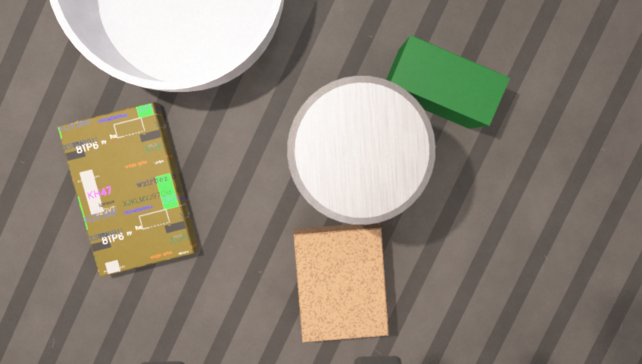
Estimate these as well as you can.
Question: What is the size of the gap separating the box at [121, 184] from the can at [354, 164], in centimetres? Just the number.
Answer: 8.2

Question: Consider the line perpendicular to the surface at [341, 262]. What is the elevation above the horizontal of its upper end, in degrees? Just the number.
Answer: 90

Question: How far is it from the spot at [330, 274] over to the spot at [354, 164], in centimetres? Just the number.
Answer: 11.3

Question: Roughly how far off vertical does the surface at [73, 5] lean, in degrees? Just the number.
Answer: 5

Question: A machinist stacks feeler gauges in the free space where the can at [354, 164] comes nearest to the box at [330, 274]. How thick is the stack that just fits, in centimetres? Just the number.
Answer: 1.5

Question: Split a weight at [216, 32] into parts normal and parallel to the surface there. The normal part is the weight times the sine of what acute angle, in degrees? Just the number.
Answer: 90

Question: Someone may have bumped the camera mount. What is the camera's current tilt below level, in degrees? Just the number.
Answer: 86

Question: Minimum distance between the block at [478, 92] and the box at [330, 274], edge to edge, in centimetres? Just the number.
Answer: 8.6

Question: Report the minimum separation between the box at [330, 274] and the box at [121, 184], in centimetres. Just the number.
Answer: 6.9

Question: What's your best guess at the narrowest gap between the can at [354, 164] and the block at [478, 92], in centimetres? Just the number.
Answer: 1.1

